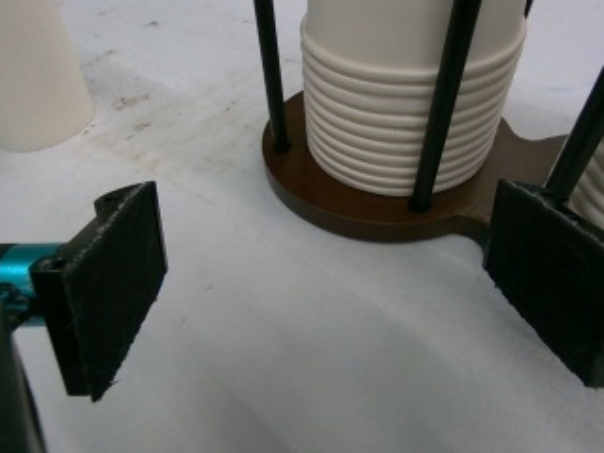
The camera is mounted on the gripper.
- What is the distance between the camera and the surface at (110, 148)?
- 20.6 centimetres
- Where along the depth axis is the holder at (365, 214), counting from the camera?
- 14.8 centimetres
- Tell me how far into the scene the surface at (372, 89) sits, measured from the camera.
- 12.4 centimetres
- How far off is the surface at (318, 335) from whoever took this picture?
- 13.0 centimetres
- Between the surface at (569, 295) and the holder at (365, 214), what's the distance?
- 8.0 centimetres
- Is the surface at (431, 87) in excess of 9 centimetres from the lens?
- Yep
